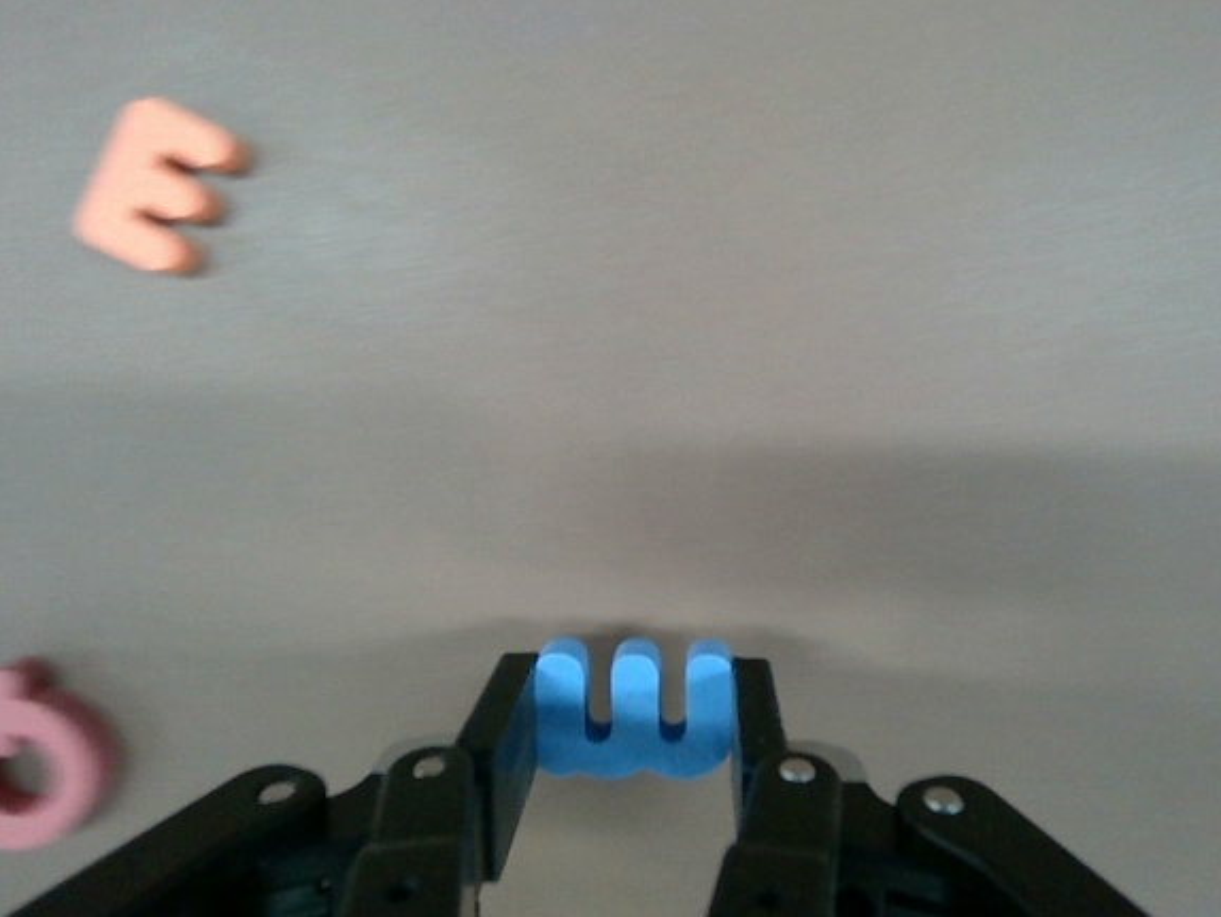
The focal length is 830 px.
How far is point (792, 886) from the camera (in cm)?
8.6
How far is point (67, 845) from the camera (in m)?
0.178
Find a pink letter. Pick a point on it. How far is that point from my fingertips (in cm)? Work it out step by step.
Where the fingertips would meet: at (633, 727), depth ≈ 16.4 cm
Pink letter: at (39, 756), depth ≈ 17.3 cm
Forward = object depth - fingertip depth = 17.3 - 16.4 = 0.9 cm
Right of the fingertips ≈ -12.6 cm
Down from the fingertips ≈ 1.0 cm
Total distance = sqrt(forward^2 + right^2 + down^2) = sqrt(0.9^2 + (-12.6)^2 + 1.0^2) = 12.7 cm
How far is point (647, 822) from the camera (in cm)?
18.1
